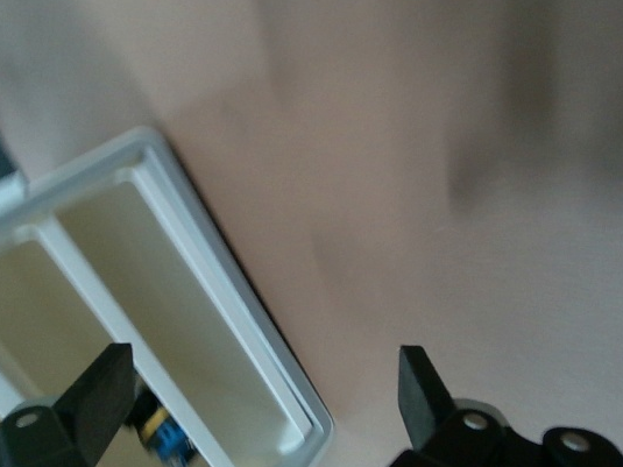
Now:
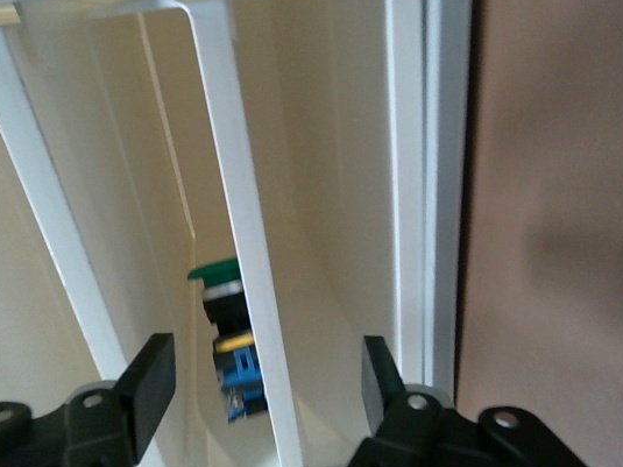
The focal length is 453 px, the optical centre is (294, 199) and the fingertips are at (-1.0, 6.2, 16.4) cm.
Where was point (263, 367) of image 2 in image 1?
[182, 422]
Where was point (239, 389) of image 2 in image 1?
[173, 453]
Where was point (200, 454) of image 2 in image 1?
out of view
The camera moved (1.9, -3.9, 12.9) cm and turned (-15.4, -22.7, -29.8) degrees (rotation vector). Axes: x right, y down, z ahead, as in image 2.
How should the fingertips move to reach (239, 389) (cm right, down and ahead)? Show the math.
In image 1: (173, 453)
Lens distortion: small
Corrected for the turn = (173, 453) rotated by (15.4, 22.7, 29.8) degrees = (286, 269)
Shift in y = 269 - 389 = -120 px
Pixels from centre = 269 - 199 = 70 px
Depth = (focal length * move down - pixels from centre * move ahead) / shift = (453 * (-3.9) - 70 * 12.9) / (-120) = (-1766.7 - 903) / (-120) = -2669.7 / (-120) = 22.2 cm
Right of the camera = (x - centre x) * depth / focal length = (239 - 294) * 22.2 / 453 = -2.7 cm
Down from the camera = (y - centre y) * depth / focal length = (389 - 199) * 22.2 / 453 = 9.3 cm
Offset = (right, down, depth) - fingertips = (-2.7, 9.3, 22.2) - (-1.0, 6.2, 16.4) = (-1.7, 3.1, 5.8) cm
Would closing now pinch that exact spot? no
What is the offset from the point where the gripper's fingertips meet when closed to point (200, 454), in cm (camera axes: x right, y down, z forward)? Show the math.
In image 1: out of view, so can't triangulate
Estimated depth ≈ 25.7 cm
Right of the camera = (x - centre x) * depth / focal length = (200 - 294) * 25.7 / 453 = -5.3 cm
Down from the camera = (y - centre y) * depth / focal length = (454 - 199) * 25.7 / 453 = 14.5 cm
Offset = (right, down, depth) - fingertips = (-5.3, 14.5, 25.7) - (-1.0, 6.2, 16.4) = (-4.3, 8.3, 9.3) cm
Would closing now pinch that exact spot? no
